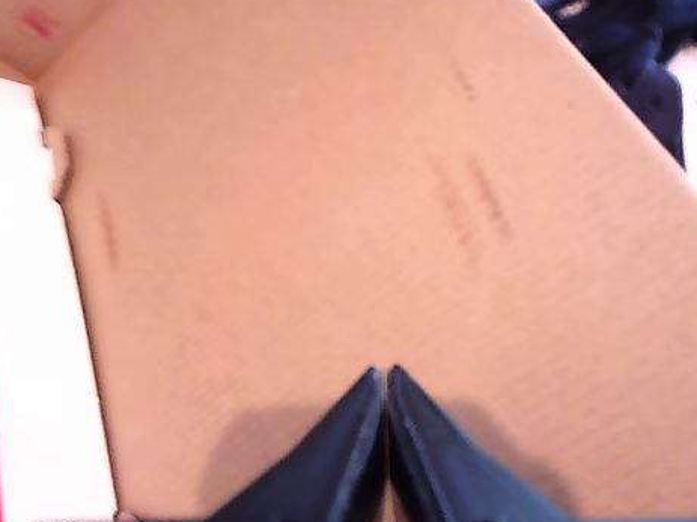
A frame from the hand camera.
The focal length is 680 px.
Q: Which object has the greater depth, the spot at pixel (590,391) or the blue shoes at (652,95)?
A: Farther: the blue shoes at (652,95)
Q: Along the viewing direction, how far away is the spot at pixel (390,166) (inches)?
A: Estimated at 8.2 inches.
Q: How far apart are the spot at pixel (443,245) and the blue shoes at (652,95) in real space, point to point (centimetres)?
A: 8.9 centimetres
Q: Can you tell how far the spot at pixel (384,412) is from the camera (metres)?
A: I'd say 0.114 metres.
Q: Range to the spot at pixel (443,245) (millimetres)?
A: 190 millimetres from the camera.
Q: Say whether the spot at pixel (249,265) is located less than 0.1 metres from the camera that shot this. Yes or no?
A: no
